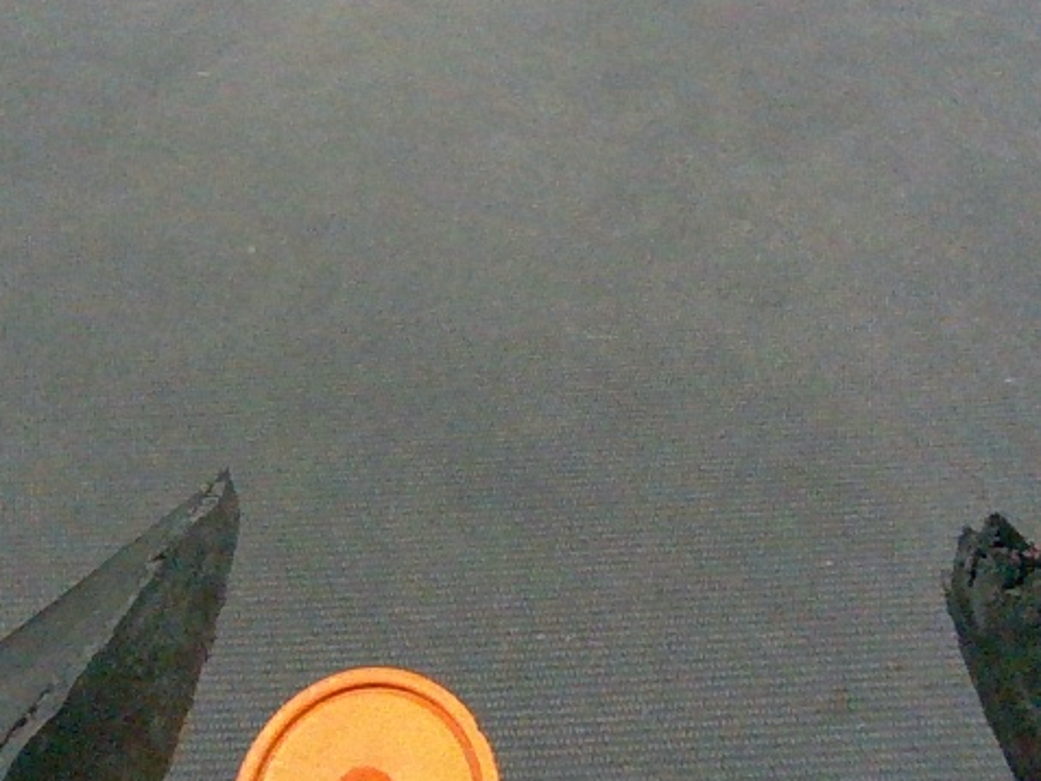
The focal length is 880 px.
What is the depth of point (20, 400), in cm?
31.1
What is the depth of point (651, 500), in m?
0.273
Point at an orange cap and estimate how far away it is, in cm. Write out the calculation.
Position in the image: (372, 745)
Opposite edges: (254, 745), (487, 745)
Apparent size = 487 − 254 = 233 px
Actual size ≈ 4.1 cm
Distance = focal length × actual size / apparent size = 880 × 4.1 / 233 = 15.5 cm
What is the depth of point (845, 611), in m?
0.246
